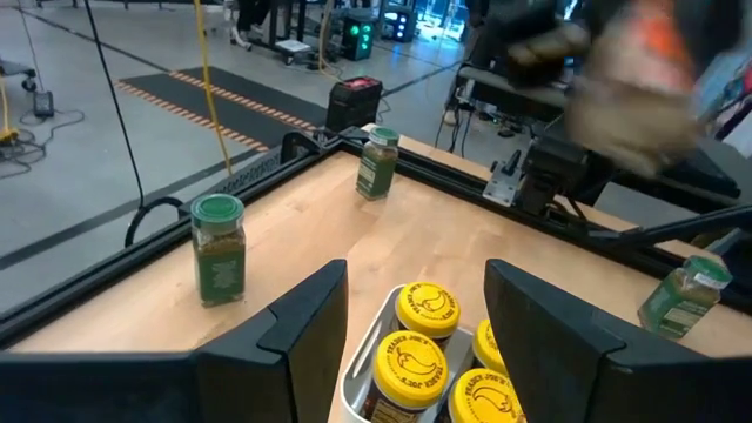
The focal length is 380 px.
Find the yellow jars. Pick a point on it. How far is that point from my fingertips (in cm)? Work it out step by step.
Where the fingertips would meet: pixel (414, 281), depth ≈ 11.0 cm
Yellow jars: pixel (414, 354), depth ≈ 24.6 cm
Ahead = object depth − fingertip depth = 24.6 − 11.0 = 13.6 cm
Right of the fingertips ≈ 1.3 cm
Down from the fingertips ≈ 7.1 cm
Total distance = √(ahead² + right² + down²) = √(13.6² + 1.3² + 7.1²) = 15.4 cm
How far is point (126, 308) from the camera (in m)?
0.354
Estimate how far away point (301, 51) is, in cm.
406.6
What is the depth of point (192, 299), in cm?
38.0
